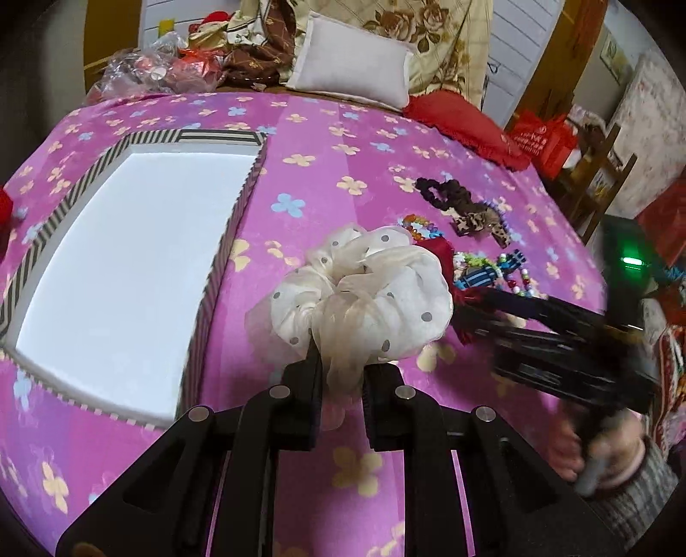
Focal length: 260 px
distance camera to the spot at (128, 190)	0.229m.
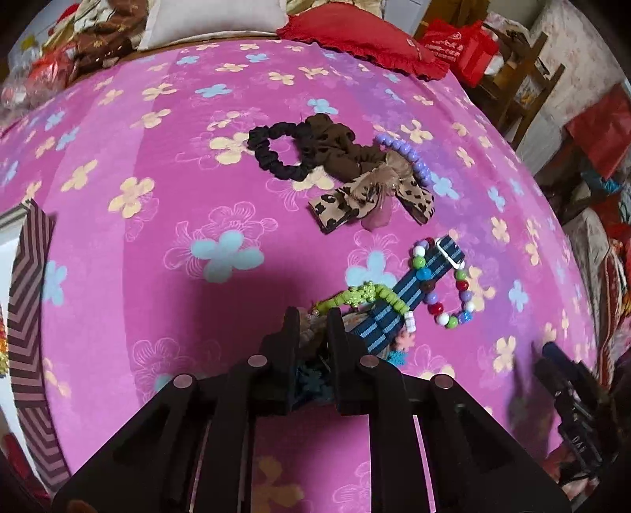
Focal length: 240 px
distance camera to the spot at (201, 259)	0.139m.
